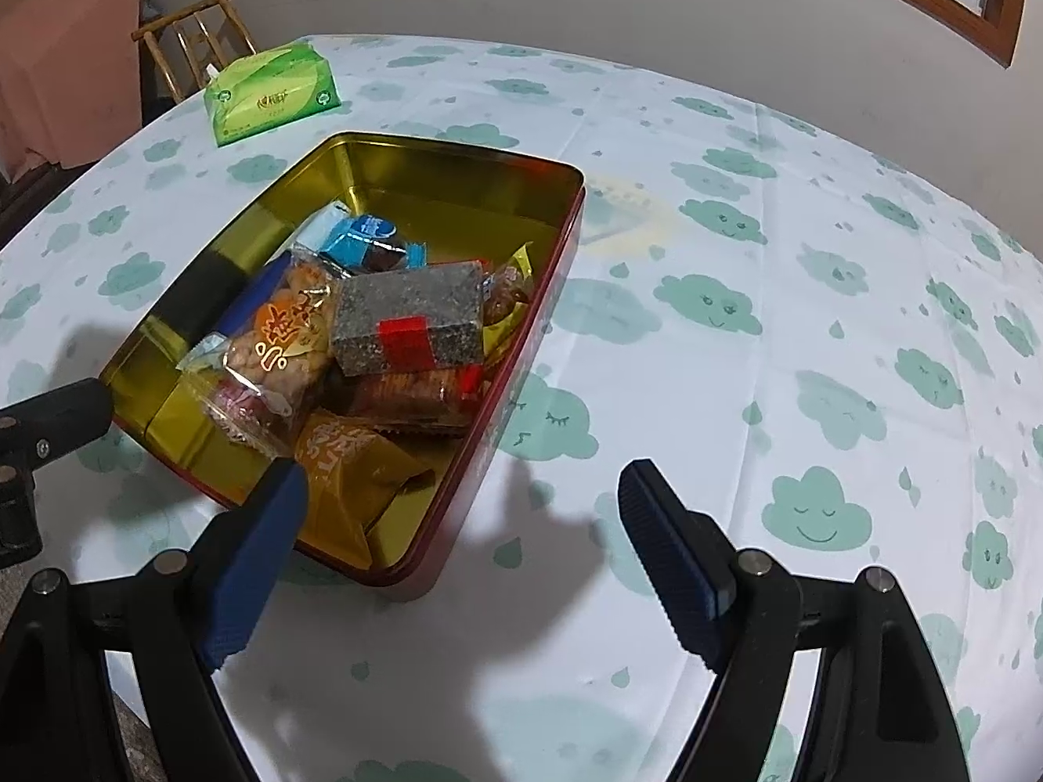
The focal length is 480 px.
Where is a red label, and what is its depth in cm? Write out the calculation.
Position in the image: (406, 342)
Edges: (383, 349), (429, 340)
Span in the image = √((429 − 383)² + (349 − 340)²) = 47 px
True span ≈ 1.8 cm
Distance = focal length × true span / span in the image = 480 × 1.8 / 47 = 18.4 cm
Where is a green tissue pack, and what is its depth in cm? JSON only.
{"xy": [263, 91], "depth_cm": 40.1}
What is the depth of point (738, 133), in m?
0.39
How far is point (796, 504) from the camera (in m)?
0.17
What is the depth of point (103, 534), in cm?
17.9
